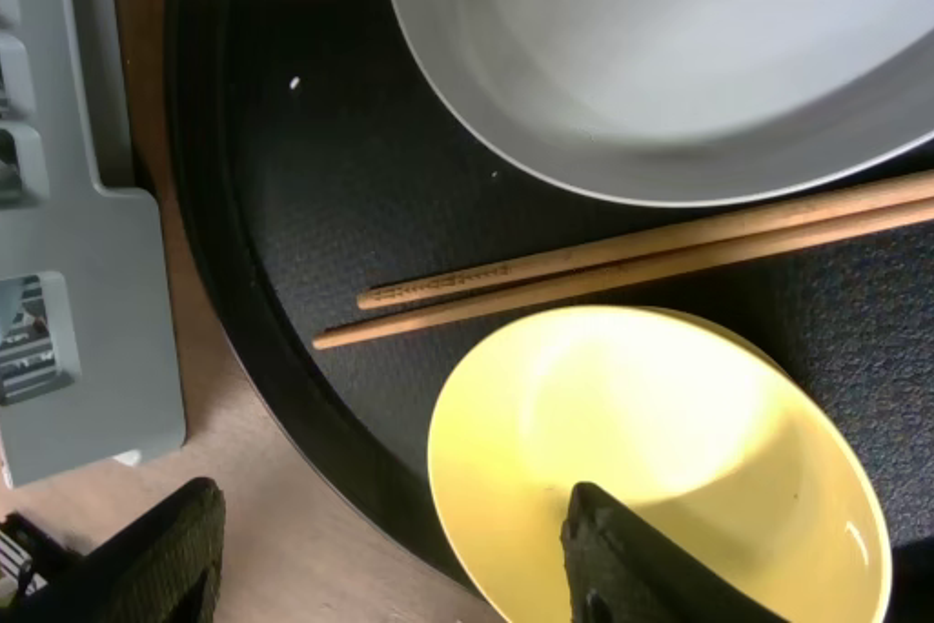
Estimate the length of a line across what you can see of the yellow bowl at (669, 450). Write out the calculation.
Real span ≈ 11.4 cm
Opposite edges: (428, 464), (860, 464)
Span in pixels = 860 - 428 = 432 px
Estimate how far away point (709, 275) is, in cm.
17.7
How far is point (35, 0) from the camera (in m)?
0.270
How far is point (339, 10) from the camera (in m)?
0.232
